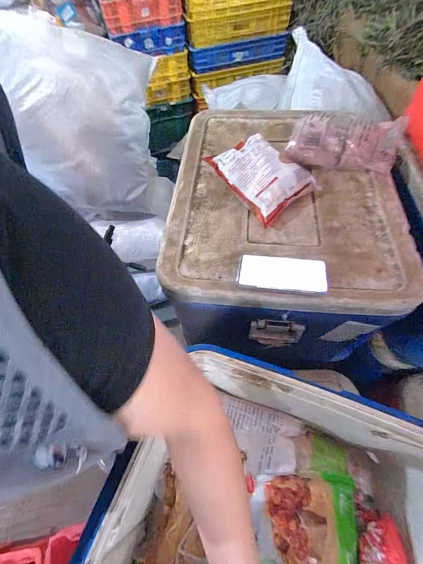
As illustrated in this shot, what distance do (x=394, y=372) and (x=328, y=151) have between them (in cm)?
65.7

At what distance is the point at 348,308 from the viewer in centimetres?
50.6

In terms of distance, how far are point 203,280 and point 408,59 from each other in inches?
56.89

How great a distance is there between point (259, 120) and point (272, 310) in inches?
24.71

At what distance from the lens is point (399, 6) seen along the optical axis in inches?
51.85

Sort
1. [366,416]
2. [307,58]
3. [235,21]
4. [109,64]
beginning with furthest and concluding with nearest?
[235,21] → [307,58] → [109,64] → [366,416]

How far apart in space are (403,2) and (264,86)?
2.501 ft

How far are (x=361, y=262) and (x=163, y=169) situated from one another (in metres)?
1.695

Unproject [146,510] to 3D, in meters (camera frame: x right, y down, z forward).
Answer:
(-0.123, 0.431, 0.526)

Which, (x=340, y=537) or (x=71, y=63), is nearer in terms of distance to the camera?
(x=340, y=537)

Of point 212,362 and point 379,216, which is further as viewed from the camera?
point 379,216

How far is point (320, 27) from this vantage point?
60.26 inches

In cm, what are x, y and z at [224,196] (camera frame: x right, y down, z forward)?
(3.2, -21.3, 67.0)

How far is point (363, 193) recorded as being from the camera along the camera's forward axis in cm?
65.2

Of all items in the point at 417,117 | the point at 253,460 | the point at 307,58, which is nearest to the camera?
the point at 253,460

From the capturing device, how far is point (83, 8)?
6.472ft

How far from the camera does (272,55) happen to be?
5.513 ft

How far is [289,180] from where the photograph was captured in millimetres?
594

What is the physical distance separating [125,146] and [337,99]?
0.971 m

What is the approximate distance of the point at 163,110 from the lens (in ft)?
5.793

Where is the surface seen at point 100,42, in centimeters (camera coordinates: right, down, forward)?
(-34.9, -75.3, 83.9)

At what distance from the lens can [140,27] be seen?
4.431ft
